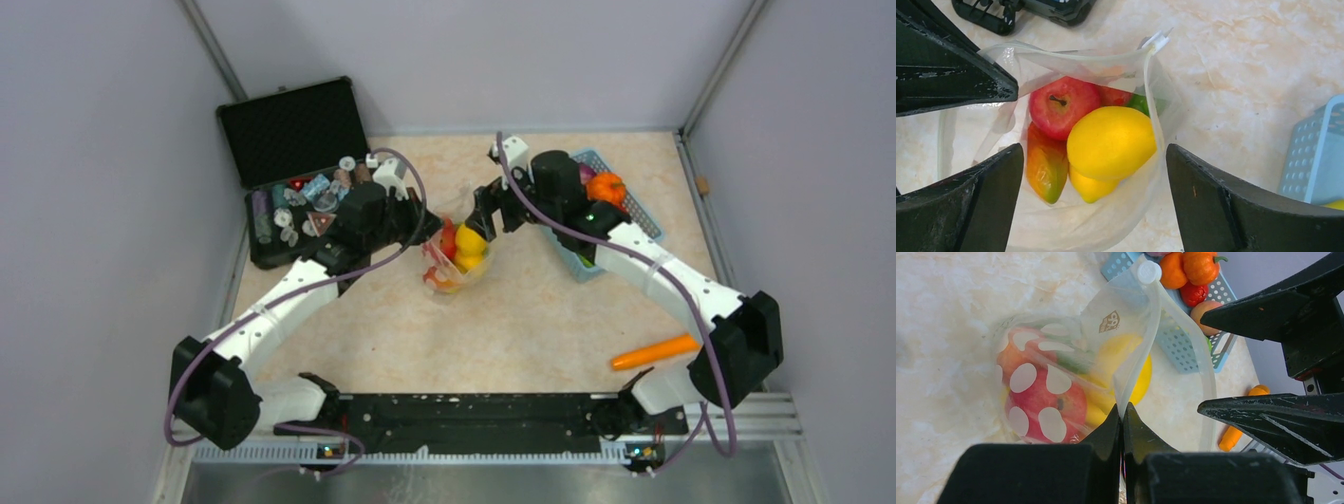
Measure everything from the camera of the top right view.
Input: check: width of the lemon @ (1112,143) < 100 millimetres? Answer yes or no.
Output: Yes
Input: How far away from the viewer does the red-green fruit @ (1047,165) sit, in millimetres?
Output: Somewhere near 262 millimetres.
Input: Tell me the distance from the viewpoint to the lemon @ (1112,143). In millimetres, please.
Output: Looks like 216 millimetres.
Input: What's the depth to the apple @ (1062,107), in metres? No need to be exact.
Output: Approximately 0.27 metres.
